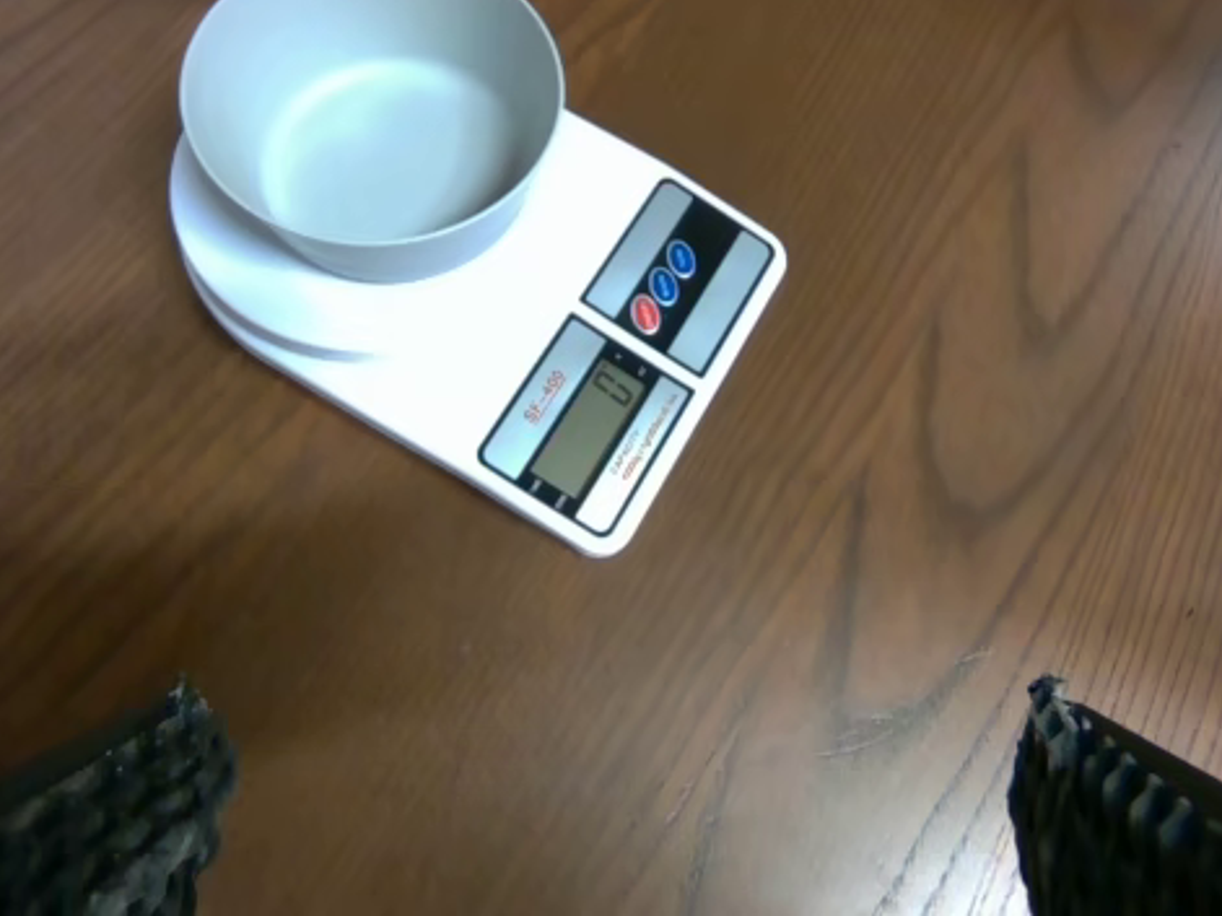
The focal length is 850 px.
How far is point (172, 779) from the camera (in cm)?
8.8
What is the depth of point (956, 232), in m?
0.378
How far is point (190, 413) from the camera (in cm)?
31.3
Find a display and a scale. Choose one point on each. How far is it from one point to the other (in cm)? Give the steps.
Display: at (585, 434), depth ≈ 30.8 cm
Scale: at (533, 361), depth ≈ 31.1 cm
Difference across the image ≈ 3.3 cm
Depth difference = 31.1 − 30.8 = 0.3 cm
Distance = √(difference across the image² + depth difference²) = √(3.3² + 0.3²) = 3.3 cm
